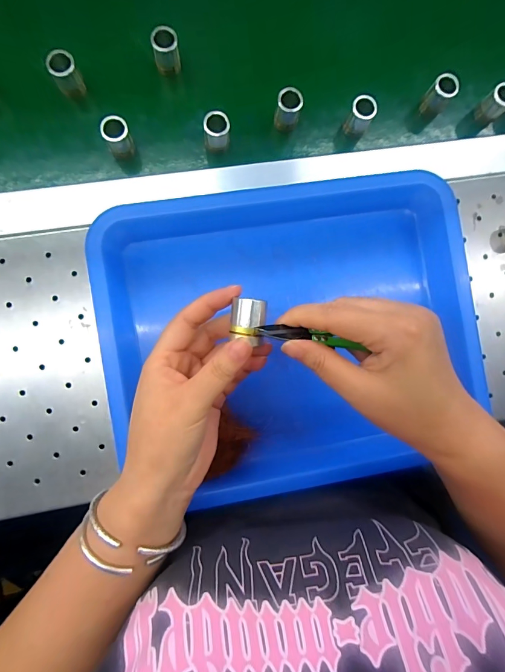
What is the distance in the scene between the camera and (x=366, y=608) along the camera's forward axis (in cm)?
19.2

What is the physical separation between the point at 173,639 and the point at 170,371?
142mm

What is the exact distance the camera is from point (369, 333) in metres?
0.196

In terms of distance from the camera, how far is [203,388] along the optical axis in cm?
21.1

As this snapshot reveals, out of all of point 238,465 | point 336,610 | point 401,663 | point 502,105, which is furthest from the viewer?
point 502,105

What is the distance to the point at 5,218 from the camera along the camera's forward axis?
31.2cm

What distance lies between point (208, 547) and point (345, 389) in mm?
142

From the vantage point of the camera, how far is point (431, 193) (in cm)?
31.5

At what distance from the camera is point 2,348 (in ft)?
1.011

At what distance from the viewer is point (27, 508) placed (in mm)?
310

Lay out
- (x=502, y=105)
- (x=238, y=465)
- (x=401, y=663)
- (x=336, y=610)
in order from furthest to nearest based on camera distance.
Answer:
(x=502, y=105) > (x=238, y=465) > (x=336, y=610) > (x=401, y=663)

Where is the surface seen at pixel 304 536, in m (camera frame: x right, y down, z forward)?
(0.035, 0.135, 0.235)

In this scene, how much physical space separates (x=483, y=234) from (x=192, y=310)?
0.309 m

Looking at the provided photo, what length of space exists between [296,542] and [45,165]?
375mm

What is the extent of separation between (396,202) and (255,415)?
0.777 feet

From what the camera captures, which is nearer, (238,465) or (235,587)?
(235,587)

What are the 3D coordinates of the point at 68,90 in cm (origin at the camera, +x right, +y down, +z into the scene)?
(-16.6, -22.2, 31.7)

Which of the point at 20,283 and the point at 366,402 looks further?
the point at 20,283

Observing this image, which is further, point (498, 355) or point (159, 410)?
point (498, 355)

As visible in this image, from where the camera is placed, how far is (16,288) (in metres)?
0.313

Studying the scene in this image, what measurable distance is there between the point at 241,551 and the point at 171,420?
0.099 metres

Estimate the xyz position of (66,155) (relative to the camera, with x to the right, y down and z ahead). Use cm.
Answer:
(-17.1, -16.6, 32.3)

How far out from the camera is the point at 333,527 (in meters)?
0.242
